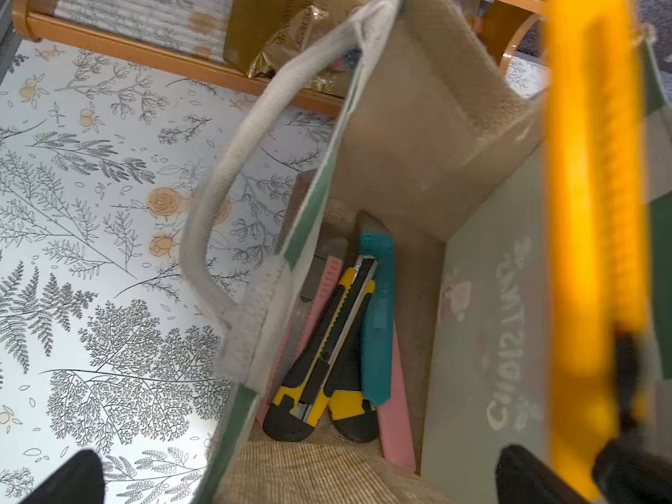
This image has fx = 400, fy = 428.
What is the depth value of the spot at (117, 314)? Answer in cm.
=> 31.9 cm
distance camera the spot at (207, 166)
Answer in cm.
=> 37.9 cm
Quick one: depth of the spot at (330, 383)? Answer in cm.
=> 33.0 cm
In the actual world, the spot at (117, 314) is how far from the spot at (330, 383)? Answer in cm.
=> 18.1 cm
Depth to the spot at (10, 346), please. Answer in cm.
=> 28.9 cm
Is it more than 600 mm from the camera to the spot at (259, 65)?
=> No
